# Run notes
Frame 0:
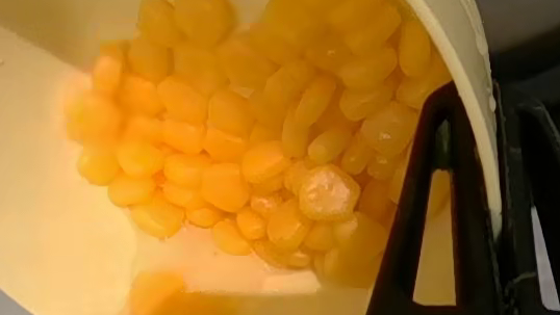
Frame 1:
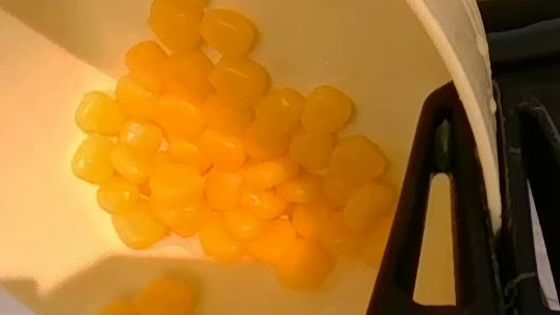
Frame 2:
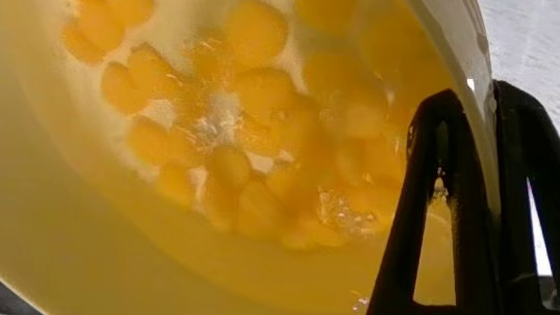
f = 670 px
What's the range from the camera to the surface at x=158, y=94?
7.9 inches.

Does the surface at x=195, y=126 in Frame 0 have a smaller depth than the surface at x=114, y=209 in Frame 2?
Yes.

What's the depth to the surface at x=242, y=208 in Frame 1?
7.9 inches.

